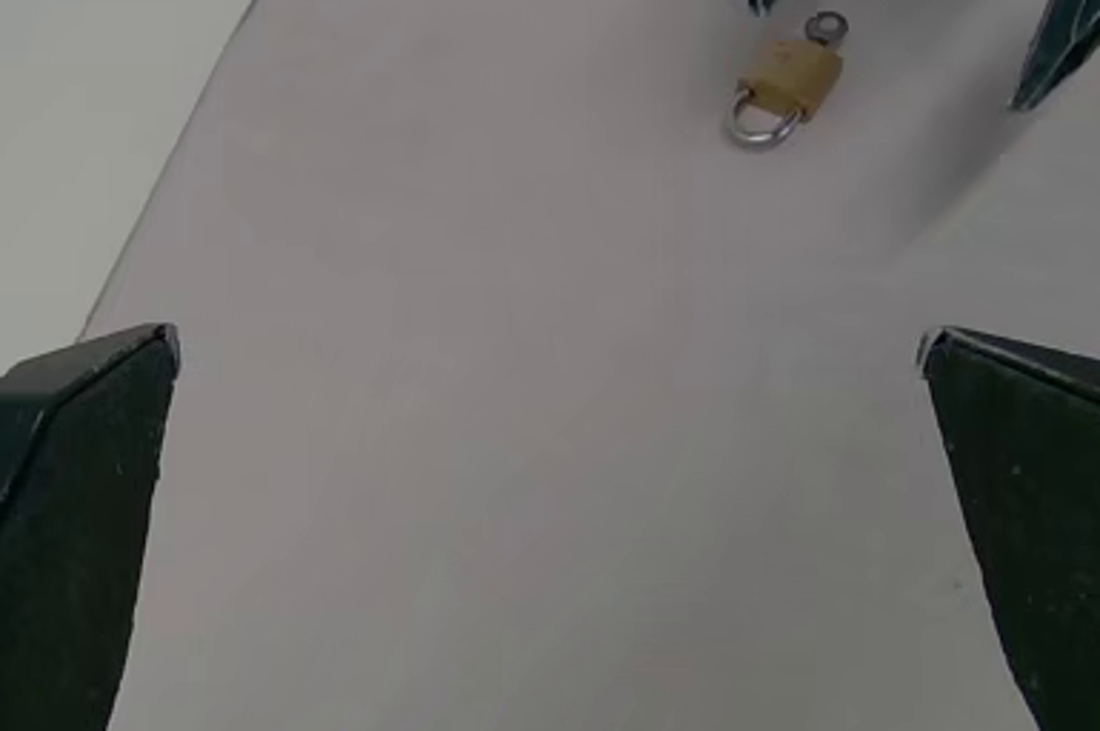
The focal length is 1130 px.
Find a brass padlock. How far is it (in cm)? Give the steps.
Location: (790, 78)
Opposite edges: (763, 58), (820, 105)
Apparent size = √((820 - 763)² + (105 - 58)²) = 74 px
Actual size ≈ 2.0 cm
Distance from the camera = focal length · actual size / apparent size = 1130 · 2.0 / 74 = 30.5 cm
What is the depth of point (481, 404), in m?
0.27
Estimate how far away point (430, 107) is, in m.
0.32
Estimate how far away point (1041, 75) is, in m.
0.23
